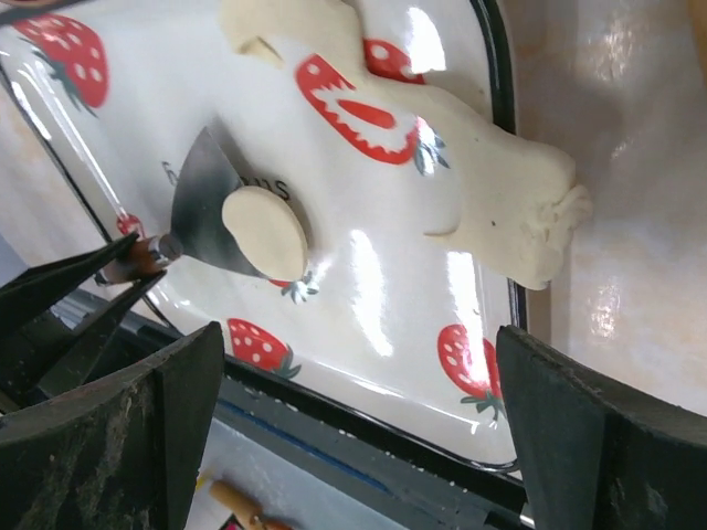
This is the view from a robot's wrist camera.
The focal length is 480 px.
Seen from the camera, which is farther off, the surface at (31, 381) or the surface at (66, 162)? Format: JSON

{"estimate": "surface at (66, 162)"}

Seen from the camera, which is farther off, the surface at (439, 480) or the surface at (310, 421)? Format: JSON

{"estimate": "surface at (310, 421)"}

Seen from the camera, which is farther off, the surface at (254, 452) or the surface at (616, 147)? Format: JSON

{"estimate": "surface at (254, 452)"}

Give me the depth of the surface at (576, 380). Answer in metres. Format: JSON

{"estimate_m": 0.096}

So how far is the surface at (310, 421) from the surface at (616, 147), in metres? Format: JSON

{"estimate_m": 0.355}

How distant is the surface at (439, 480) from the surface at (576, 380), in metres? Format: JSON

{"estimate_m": 0.284}

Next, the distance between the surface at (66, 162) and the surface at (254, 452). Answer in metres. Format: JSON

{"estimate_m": 0.393}

